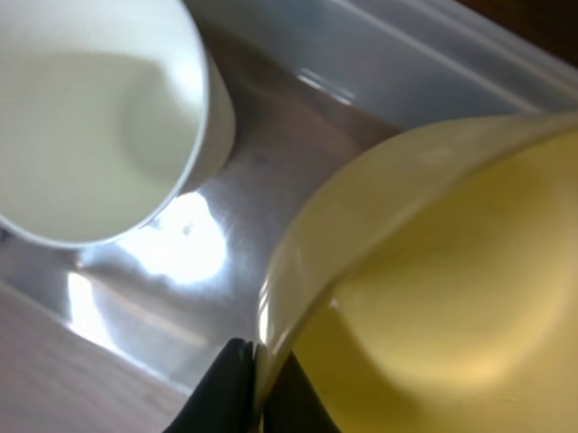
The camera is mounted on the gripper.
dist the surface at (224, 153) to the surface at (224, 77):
34 millimetres.
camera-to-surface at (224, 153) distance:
185 millimetres.
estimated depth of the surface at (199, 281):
205 millimetres.
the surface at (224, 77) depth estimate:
190 millimetres.
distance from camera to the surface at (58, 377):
215 millimetres.
